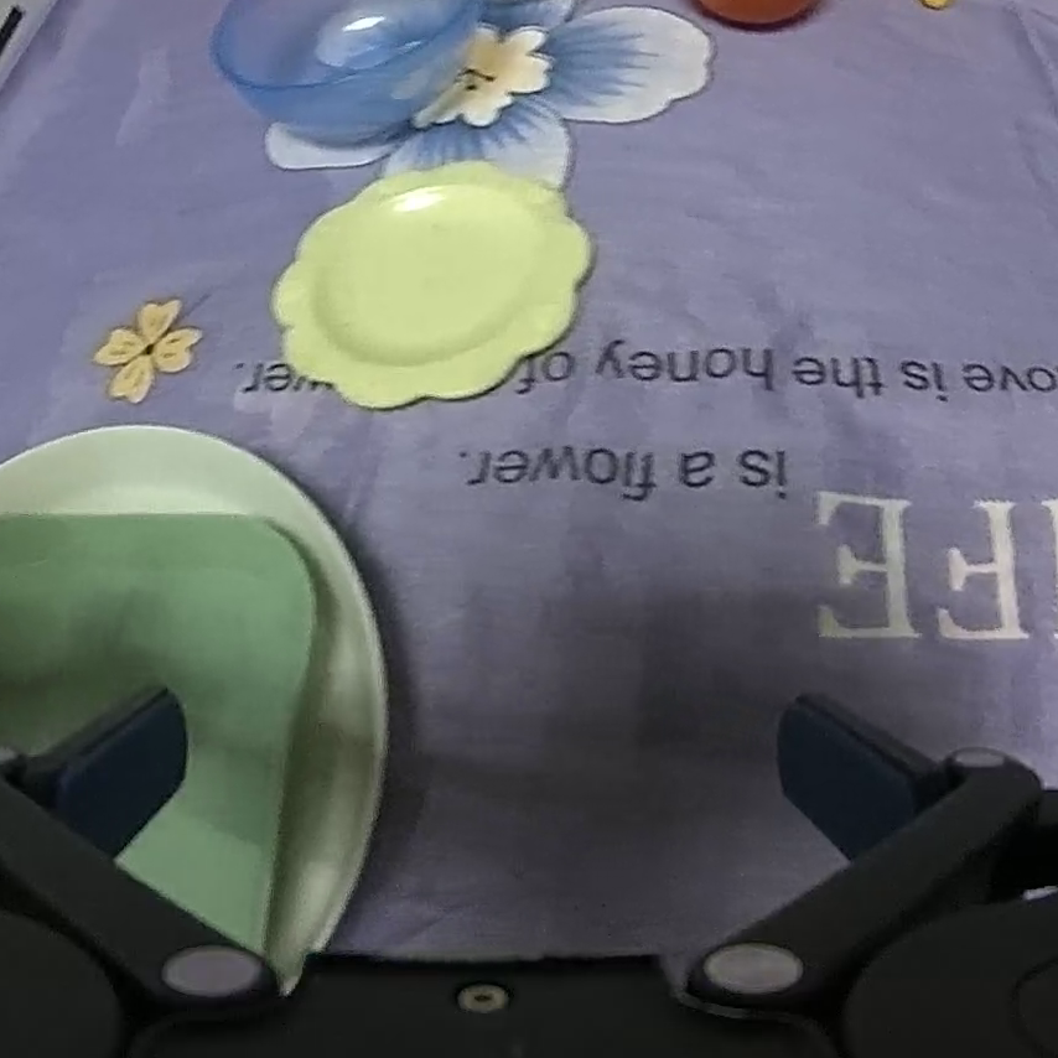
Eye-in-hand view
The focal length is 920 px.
Of the square plate at (149, 628) and the blue bowl, the camera is farther from the blue bowl.
The real-world width of the small yellow scalloped plate at (434, 294) is close to 9.9 cm.
